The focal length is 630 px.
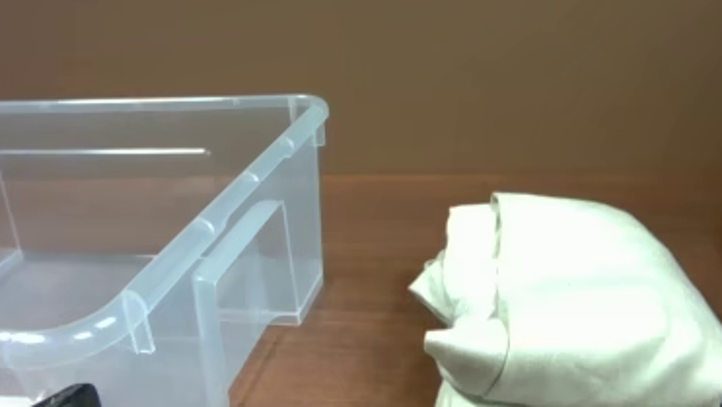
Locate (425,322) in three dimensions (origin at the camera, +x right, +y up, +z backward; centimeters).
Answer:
(4.3, -7.8, -41.7)

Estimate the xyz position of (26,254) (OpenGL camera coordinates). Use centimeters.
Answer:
(-28.1, -4.2, -56.6)

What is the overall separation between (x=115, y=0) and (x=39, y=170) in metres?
0.19

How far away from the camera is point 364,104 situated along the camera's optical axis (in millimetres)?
616

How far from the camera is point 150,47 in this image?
24.95 inches

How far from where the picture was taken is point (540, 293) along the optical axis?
1.016 feet

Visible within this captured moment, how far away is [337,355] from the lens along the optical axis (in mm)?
400

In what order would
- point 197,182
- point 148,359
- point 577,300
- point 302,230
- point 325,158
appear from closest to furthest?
point 148,359, point 577,300, point 302,230, point 197,182, point 325,158

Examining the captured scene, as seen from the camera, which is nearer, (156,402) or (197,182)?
(156,402)

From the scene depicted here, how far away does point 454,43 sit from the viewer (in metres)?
0.57

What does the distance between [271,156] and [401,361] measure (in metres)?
0.15

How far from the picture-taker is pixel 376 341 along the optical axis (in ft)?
1.33

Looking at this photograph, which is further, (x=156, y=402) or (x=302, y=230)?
(x=302, y=230)

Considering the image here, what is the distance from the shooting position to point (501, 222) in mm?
388

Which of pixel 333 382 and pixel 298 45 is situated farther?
pixel 298 45

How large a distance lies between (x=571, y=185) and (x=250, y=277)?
337 mm

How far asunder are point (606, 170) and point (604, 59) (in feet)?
0.36

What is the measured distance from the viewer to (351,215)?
0.57 meters

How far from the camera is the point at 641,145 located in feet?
1.89

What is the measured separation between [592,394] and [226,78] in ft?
1.57

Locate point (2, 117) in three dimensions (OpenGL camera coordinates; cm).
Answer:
(-27.2, 6.6, -51.0)

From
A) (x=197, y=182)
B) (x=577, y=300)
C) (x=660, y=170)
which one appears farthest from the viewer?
(x=660, y=170)

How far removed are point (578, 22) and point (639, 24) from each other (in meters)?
0.05
